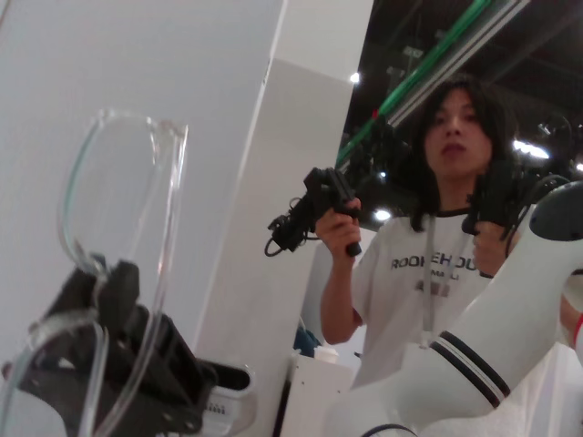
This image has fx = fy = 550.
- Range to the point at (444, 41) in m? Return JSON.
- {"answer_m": 3.50}
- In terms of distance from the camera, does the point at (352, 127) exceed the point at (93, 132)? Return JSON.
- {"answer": true}
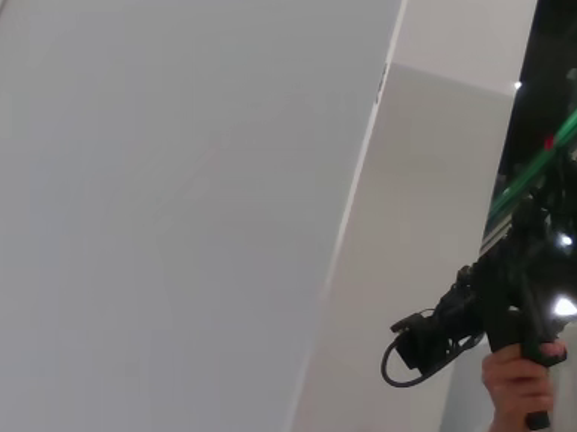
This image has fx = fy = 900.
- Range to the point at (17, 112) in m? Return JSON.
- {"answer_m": 0.86}
